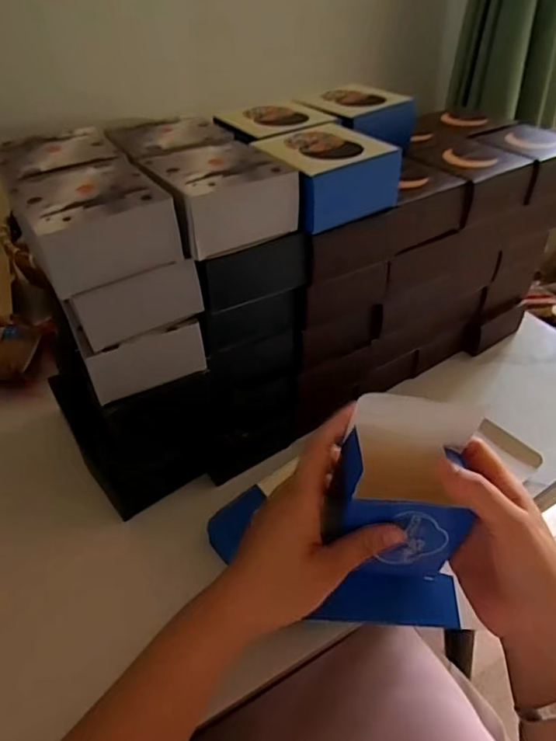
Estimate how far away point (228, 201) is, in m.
0.369
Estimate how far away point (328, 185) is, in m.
0.399
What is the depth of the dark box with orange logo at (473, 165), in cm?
52.6
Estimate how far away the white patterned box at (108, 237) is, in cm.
35.4
